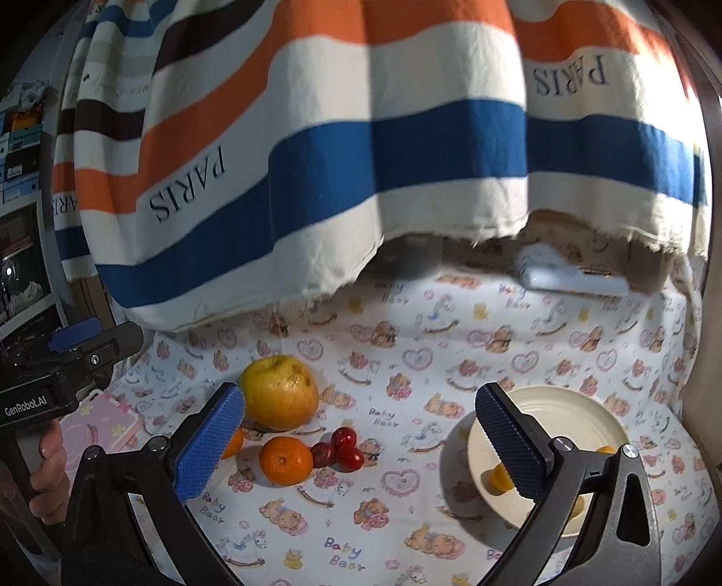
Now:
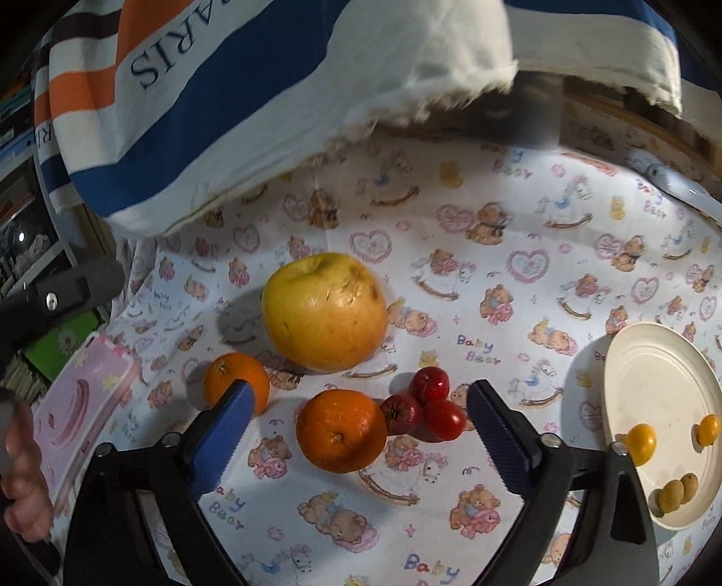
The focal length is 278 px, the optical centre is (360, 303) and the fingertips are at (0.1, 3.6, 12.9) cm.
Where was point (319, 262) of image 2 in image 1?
[275, 361]
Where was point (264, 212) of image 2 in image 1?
[240, 321]
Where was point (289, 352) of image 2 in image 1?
[256, 417]
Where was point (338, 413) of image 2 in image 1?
[282, 446]
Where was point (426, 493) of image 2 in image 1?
[339, 501]
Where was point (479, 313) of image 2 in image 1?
[386, 393]
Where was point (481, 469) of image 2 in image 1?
[376, 489]
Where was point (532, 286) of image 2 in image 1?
[423, 372]
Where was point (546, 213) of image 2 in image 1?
[422, 324]
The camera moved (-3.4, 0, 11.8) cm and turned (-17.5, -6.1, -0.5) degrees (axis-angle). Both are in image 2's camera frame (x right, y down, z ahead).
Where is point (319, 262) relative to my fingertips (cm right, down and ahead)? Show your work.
Match in image 1: (275, 361)
Lens distortion: too large to triangulate
Depth by eye ≈ 19.0 cm
Right of the camera = (x - centre x) × depth / focal length = (319 - 360) × 19.0 / 278 = -2.8 cm
Down from the camera = (y - centre y) × depth / focal length = (262 - 303) × 19.0 / 278 = -2.8 cm
From the fingertips = (right, down, depth) - fingertips = (-2.8, -2.8, 19.0) - (0.1, 3.6, 12.9) = (-2.9, -6.4, 6.1) cm
Between the fingers? no
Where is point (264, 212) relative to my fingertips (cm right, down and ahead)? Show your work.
Match in image 1: (240, 321)
Lens distortion: too large to triangulate
Depth by eye ≈ 23.9 cm
Right of the camera ≈ -9.0 cm
Down from the camera ≈ -8.6 cm
From the fingertips = (right, down, depth) - fingertips = (-9.0, -8.6, 23.9) - (0.1, 3.6, 12.9) = (-9.1, -12.2, 11.0) cm
Between the fingers? no
